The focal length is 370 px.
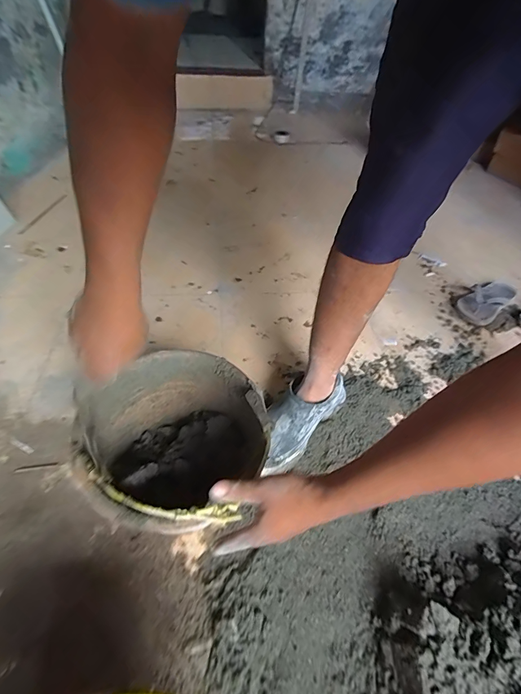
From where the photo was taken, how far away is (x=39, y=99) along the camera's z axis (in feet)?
5.12

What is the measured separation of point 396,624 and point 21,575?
1.825 ft

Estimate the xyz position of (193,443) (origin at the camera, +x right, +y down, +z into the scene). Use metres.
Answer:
(-0.113, 0.164, 0.625)

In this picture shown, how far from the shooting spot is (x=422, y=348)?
95.1 centimetres

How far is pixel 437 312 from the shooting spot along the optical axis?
106.5cm

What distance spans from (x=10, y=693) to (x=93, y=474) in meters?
0.31

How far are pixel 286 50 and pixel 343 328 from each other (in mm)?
2455

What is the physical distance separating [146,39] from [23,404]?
734 mm

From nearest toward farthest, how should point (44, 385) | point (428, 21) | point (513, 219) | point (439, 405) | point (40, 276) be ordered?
point (439, 405), point (428, 21), point (44, 385), point (40, 276), point (513, 219)

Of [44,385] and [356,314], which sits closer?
[356,314]

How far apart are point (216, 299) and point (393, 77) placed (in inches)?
26.51

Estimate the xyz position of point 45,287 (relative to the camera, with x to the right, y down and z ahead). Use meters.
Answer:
(-0.604, -0.169, 1.039)

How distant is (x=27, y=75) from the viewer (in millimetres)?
1469

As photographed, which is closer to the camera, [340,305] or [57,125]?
[340,305]

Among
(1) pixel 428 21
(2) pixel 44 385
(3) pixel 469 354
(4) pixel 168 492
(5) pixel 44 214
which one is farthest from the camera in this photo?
(5) pixel 44 214

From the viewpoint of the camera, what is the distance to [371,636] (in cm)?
51.6

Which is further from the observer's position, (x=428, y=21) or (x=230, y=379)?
(x=230, y=379)

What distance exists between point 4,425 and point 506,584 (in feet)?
3.00

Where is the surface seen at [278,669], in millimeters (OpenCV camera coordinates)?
(25, 435, 497)

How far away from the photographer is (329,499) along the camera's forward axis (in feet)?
1.13

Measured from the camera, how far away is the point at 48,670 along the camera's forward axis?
0.49m

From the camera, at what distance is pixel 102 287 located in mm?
371

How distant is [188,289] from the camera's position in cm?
107.6
